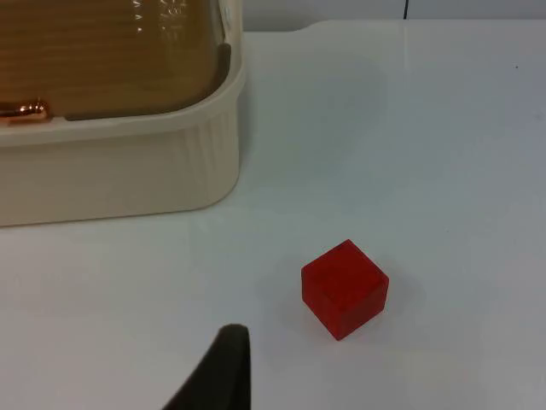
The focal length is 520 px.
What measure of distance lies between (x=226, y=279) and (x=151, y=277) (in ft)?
0.224

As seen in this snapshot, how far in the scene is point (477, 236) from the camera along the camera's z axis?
47.6 cm

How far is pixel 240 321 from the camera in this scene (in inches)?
17.09

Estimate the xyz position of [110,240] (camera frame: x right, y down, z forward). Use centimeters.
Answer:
(-15.4, 2.0, 49.8)

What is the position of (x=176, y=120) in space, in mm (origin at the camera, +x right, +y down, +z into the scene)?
(-76, -78, 411)

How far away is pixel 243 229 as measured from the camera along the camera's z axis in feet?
1.632

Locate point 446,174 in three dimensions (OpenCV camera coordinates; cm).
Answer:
(17.6, -4.6, 52.7)

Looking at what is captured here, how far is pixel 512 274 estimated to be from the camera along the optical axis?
447mm

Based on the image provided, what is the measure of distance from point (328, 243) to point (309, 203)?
0.052 m

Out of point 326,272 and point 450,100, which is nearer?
point 326,272

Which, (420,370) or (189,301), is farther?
(189,301)

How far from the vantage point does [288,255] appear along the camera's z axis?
1.554 ft

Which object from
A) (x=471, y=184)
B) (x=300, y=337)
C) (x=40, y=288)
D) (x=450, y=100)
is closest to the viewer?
(x=300, y=337)

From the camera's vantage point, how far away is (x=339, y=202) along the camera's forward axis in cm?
51.2

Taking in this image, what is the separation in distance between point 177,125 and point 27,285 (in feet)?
0.674

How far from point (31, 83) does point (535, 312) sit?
43.4 cm

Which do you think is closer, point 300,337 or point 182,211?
point 300,337

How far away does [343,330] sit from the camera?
403 millimetres

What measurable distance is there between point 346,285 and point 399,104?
11.59 inches

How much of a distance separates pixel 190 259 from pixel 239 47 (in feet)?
0.635

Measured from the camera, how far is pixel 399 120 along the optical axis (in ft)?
1.923

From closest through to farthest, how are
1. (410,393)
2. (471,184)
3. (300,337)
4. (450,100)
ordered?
(410,393) < (300,337) < (471,184) < (450,100)

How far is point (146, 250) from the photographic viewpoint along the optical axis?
0.488m
